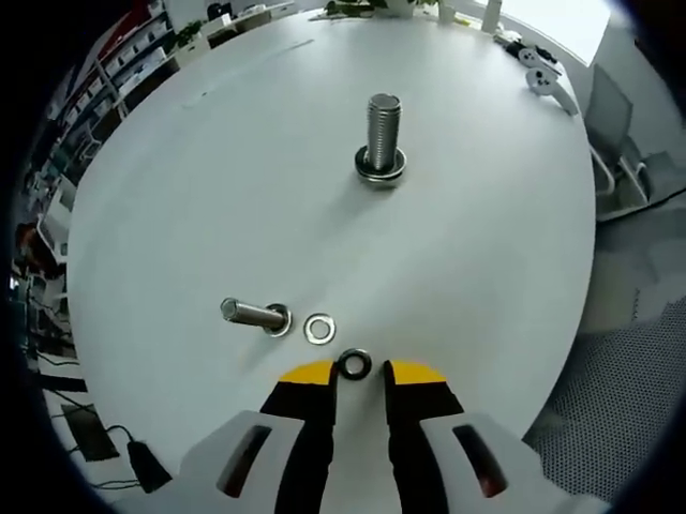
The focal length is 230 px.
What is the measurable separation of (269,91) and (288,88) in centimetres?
2.7

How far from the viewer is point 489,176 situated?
16.0 cm

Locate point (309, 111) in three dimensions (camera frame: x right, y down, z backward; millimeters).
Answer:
(-49, -152, -190)

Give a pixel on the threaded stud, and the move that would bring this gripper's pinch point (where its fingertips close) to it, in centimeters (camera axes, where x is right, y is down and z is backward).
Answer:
(382,137), offset (1.7, -12.3, 0.7)

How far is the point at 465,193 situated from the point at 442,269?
67 mm

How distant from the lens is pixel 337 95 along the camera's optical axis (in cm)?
19.9

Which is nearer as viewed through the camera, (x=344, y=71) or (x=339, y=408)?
(x=339, y=408)

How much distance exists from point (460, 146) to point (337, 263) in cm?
15.2

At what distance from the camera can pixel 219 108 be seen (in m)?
0.213

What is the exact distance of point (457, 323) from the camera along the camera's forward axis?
126mm

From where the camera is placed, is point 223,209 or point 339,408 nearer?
point 339,408

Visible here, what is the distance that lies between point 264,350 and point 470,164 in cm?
21.0

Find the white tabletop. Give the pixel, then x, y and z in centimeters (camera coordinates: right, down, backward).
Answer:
[214, 193], at (-12.4, -6.0, -16.3)

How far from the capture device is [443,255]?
5.48 inches

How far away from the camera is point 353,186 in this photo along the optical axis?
0.157 m

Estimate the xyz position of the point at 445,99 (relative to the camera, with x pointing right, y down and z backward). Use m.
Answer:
(0.102, -0.188, -0.198)

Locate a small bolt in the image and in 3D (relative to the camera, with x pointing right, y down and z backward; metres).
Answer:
(255, 315), at (-0.046, 0.024, -0.094)

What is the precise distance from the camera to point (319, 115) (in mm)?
187

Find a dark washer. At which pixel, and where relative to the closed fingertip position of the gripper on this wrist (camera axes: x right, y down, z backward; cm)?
[354,364], offset (0.1, 0.9, 0.3)

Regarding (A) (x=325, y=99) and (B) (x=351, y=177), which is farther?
(A) (x=325, y=99)

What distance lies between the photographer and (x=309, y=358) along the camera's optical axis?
0.123m
